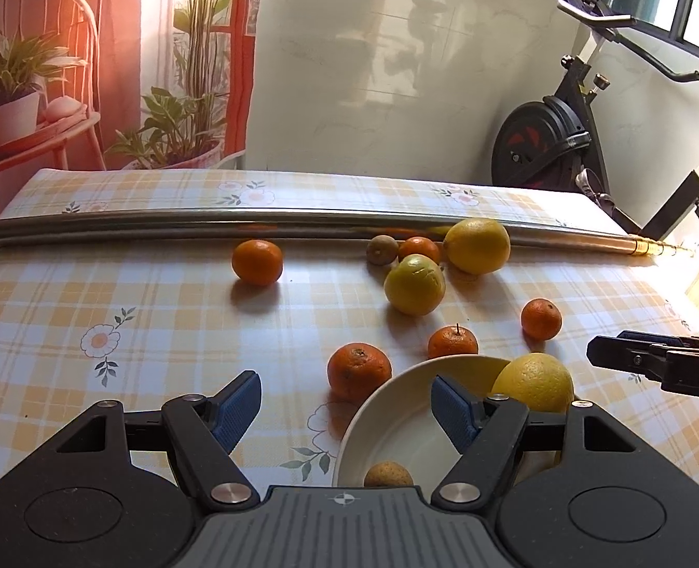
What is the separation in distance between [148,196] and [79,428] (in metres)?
0.368

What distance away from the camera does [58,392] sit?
195 millimetres

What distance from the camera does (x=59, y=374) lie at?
204 mm

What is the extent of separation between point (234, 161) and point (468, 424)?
1.217 m

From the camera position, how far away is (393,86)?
132.2 centimetres

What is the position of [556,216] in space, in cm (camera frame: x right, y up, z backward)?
(31.0, 10.1, -51.9)

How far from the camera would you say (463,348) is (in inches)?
10.15

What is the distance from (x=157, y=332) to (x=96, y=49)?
2.405ft

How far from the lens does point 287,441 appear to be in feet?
0.695

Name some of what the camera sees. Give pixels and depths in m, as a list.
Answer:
- bowl (394, 392): 0.223 m
- small brown fruit (388, 475): 0.176 m

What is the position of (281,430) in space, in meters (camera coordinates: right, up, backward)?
(-0.040, -0.087, -0.217)

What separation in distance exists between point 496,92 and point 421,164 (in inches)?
18.02

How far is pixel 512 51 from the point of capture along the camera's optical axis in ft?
4.136

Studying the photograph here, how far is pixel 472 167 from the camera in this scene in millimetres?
1613

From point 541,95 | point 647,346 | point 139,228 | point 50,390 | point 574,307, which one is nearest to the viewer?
point 647,346

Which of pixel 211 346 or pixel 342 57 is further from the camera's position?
pixel 342 57

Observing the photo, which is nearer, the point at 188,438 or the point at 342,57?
the point at 188,438

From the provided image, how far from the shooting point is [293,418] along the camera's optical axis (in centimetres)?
22.5
